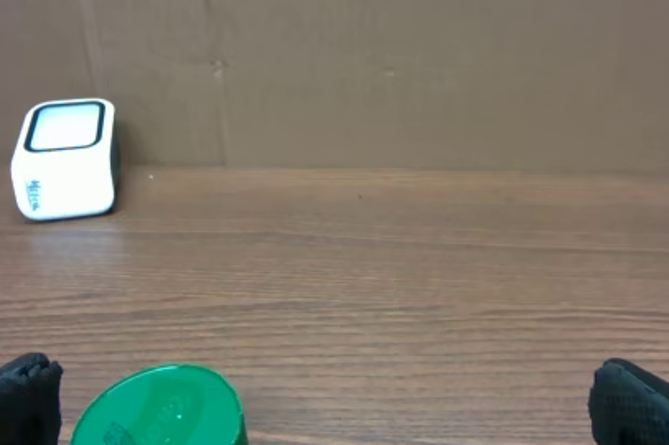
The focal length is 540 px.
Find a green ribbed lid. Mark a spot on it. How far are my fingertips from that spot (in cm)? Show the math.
Where the fingertips would meet: pixel (335, 383), depth ≈ 9.5 cm
Green ribbed lid: pixel (160, 430), depth ≈ 20.6 cm
Ahead = object depth − fingertip depth = 20.6 − 9.5 = 11.1 cm
Right of the fingertips ≈ -6.8 cm
Down from the fingertips ≈ 6.0 cm
Straight-line distance = √(ahead² + right² + down²) = √(11.1² + (-6.8)² + 6.0²) = 14.3 cm
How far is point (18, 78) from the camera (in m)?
0.625
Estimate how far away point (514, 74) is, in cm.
57.4
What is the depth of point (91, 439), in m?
0.203
